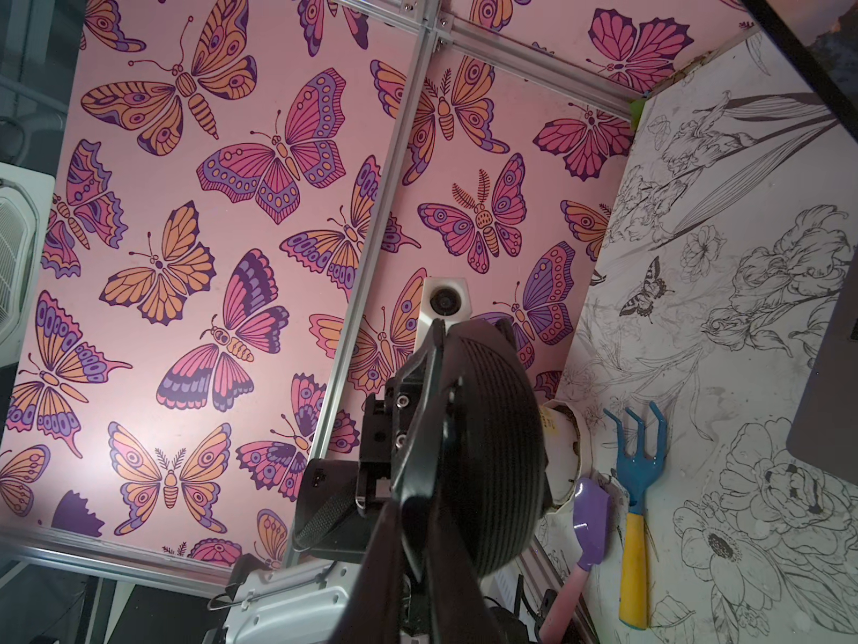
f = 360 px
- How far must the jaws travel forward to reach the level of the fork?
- The fork: 0.246 m.
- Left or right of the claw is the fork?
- I'm going with right.
